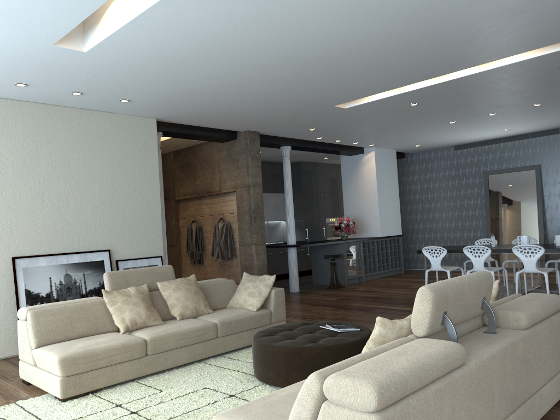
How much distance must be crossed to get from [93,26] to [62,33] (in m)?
0.38

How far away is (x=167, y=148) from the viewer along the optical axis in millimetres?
9638

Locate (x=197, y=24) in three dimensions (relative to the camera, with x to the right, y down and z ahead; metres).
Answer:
(-0.68, -1.53, 4.00)

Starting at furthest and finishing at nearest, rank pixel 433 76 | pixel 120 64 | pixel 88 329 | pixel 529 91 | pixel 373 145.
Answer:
pixel 373 145, pixel 529 91, pixel 433 76, pixel 120 64, pixel 88 329

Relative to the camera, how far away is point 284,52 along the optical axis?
4751mm

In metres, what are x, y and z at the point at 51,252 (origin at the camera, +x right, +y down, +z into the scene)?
(-2.80, 0.52, 5.92)

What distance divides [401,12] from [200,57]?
6.36ft

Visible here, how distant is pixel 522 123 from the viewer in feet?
30.7

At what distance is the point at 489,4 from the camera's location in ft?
13.0

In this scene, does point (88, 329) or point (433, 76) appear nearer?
point (88, 329)

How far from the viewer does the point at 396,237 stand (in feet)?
38.1

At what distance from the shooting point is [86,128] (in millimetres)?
6350

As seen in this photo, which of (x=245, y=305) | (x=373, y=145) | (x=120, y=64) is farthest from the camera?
(x=373, y=145)

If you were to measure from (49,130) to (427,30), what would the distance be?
14.9 ft

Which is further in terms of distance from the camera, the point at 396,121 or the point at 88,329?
the point at 396,121

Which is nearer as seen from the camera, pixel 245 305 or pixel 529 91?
pixel 245 305

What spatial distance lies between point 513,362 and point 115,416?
8.66ft

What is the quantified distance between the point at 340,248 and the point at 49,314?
6696 mm

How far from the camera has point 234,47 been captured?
4.54m

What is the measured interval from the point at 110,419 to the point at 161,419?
0.38m

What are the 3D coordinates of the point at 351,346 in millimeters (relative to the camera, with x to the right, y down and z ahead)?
(564, 1074, 3801)

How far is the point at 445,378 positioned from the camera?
6.94 feet

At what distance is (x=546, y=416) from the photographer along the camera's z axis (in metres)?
3.03
